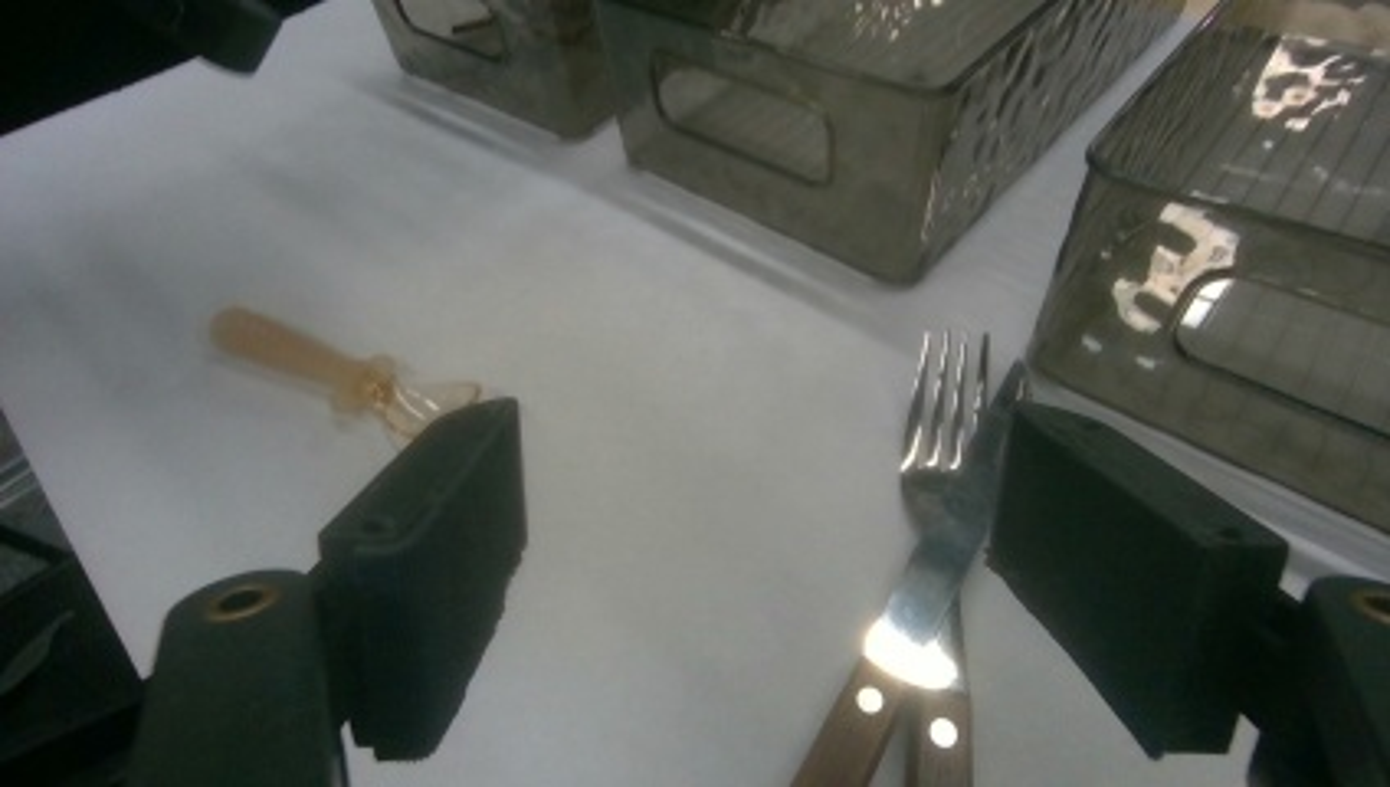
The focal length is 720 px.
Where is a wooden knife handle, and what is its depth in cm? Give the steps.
Location: (850, 739)
Opposite edges: (828, 720), (883, 749)
Apparent span = √((883 - 828)² + (749 - 720)²) = 62 px
Real span ≈ 1.3 cm
Distance = focal length · real span / apparent span = 720 · 1.3 / 62 = 15.1 cm
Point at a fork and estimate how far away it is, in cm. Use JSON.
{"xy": [939, 434], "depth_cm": 21.7}
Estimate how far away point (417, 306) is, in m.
0.28
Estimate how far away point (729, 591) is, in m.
0.19
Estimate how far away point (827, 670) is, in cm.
17.8
